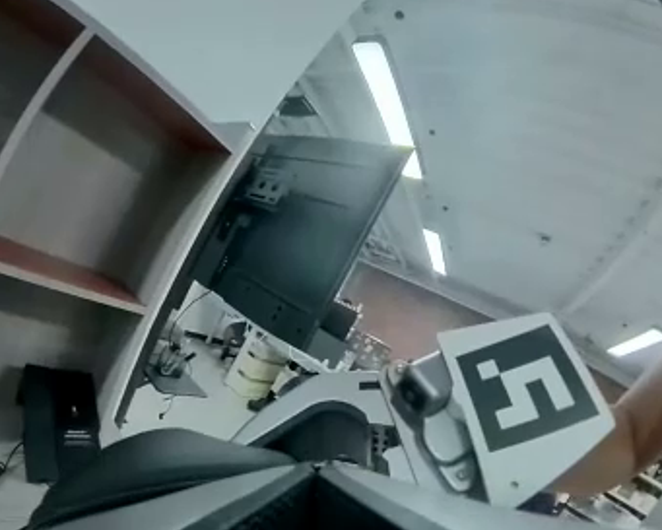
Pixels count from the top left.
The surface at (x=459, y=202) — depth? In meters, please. 3.138 meters
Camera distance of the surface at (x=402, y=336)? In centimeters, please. 502.4 centimeters
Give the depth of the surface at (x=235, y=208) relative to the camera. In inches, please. 42.8 inches
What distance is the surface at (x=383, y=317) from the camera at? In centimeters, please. 523.8 centimeters
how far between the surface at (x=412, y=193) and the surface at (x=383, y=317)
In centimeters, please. 268.6 centimeters
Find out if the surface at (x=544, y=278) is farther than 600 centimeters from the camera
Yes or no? no
